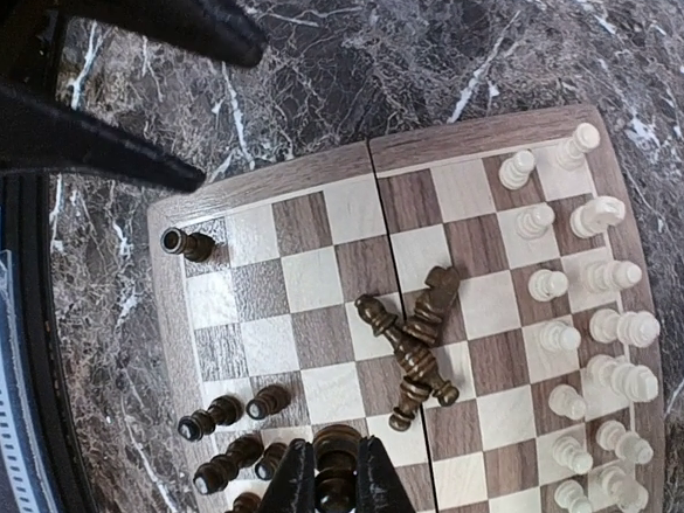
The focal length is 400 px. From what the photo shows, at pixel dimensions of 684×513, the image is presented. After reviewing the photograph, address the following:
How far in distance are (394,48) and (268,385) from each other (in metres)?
0.23

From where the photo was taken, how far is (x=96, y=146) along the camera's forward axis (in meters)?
0.06

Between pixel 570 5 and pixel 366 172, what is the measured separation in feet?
0.71

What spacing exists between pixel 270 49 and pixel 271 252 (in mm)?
155

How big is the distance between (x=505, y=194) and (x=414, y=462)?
149mm

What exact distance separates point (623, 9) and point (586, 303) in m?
0.24

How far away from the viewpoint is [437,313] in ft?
0.60

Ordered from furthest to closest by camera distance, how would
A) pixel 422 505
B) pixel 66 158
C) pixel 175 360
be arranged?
pixel 175 360
pixel 422 505
pixel 66 158

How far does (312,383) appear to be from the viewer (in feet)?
0.67

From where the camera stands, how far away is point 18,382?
25.9 cm

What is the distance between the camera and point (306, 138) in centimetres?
24.7

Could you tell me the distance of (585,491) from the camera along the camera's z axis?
0.565 ft

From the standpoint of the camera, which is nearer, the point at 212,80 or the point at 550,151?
the point at 550,151

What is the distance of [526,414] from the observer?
184 millimetres

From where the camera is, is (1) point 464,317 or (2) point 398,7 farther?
(2) point 398,7

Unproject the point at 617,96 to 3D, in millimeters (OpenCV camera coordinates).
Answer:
(192, -110, 218)

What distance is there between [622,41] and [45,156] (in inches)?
13.48

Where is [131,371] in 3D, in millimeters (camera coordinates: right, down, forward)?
(-148, 81, 249)

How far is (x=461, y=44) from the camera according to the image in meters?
0.24

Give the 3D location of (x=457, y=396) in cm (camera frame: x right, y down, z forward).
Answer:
(5.5, 6.7, 17.8)

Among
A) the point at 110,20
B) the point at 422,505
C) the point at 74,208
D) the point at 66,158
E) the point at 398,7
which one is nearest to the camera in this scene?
the point at 66,158

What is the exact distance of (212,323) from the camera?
216mm
